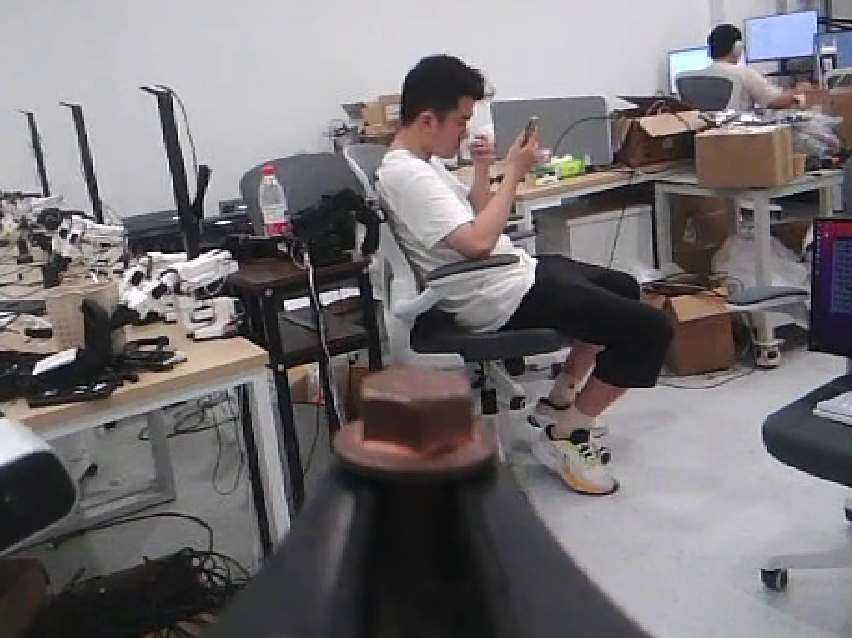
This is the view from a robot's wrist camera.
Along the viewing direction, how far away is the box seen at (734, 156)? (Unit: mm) 3165 millimeters
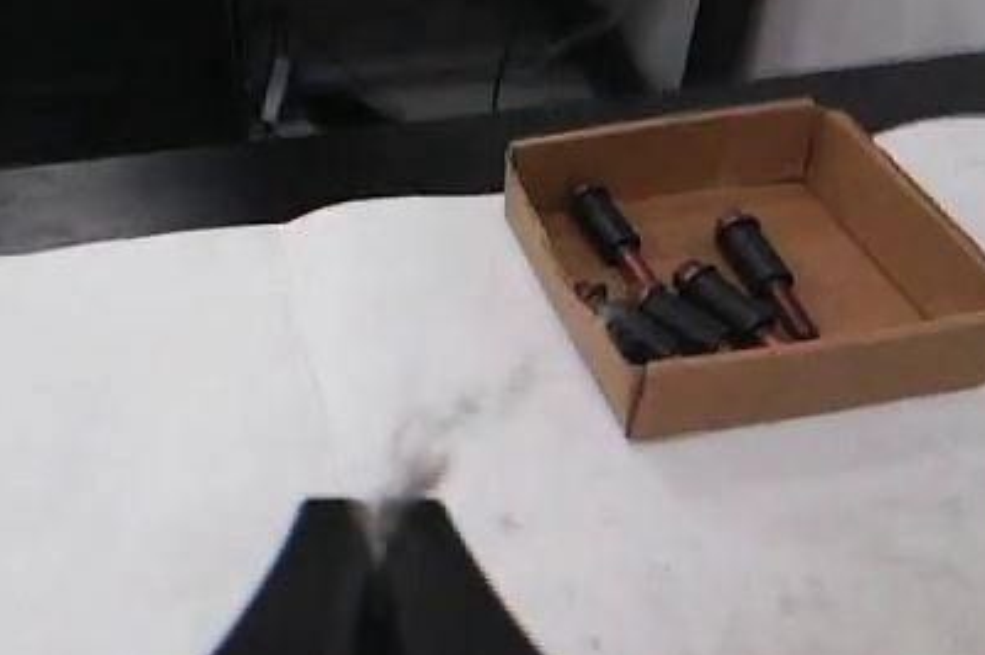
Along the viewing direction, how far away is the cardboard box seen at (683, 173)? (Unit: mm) 573 millimeters
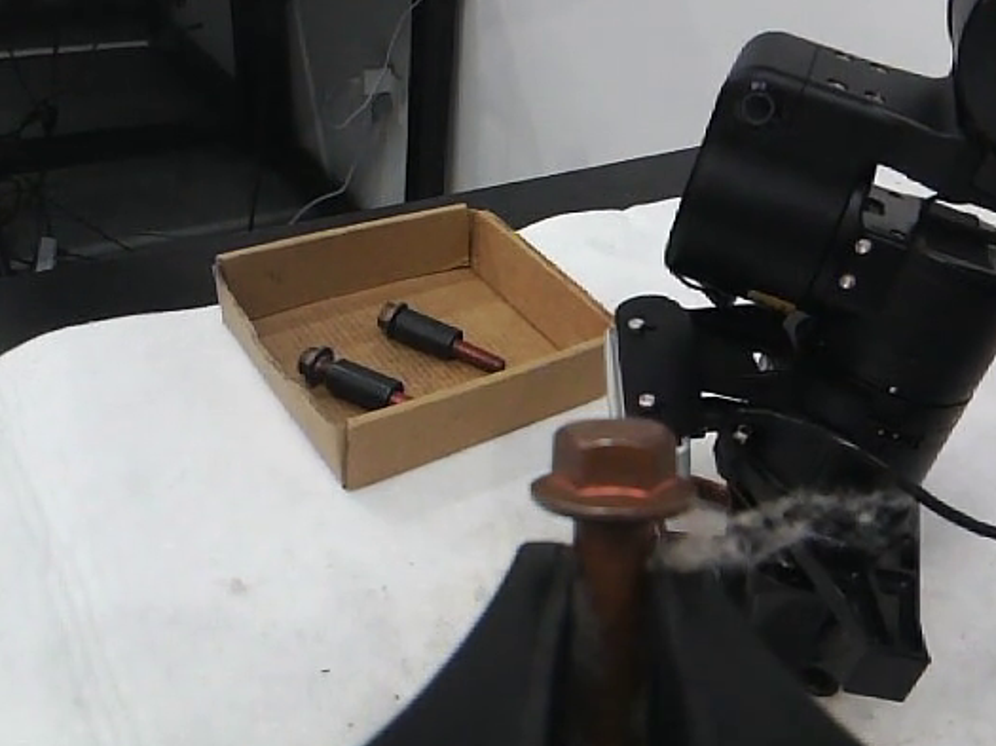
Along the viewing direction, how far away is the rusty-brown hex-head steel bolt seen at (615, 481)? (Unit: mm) 105 millimeters
